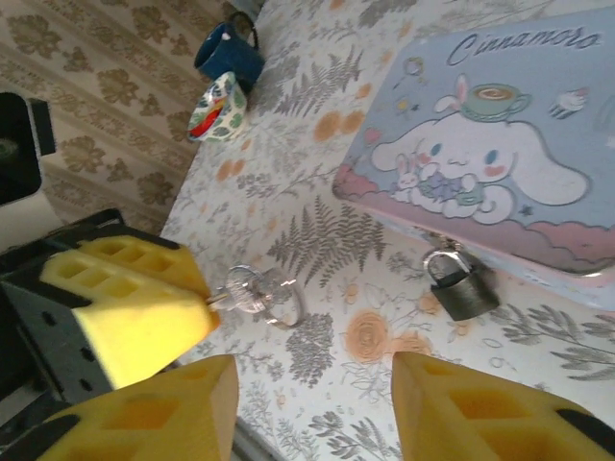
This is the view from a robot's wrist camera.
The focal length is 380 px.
vertical distance from gripper axis to the pastel tin box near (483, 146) (end-effector frame), in cm?
=> In the gripper frame, the vertical correction needed to align with the pastel tin box is 2.9cm up.
The gripper must shift which way to line up with the pastel tin box, left or right?
=> Horizontally, the pastel tin box is offset from the gripper to the right.
What's the distance from the claw tips to the padlock near (462, 292), in cm?
=> The padlock near (462, 292) is located 16.0cm from the end effector's fingertips.
What is the projected distance from the fingertips to the pastel tin box along the approach direction, in cm?
=> Ignoring sideways offset, the pastel tin box is ahead of the fingertips along the tool axis by 12.6cm.
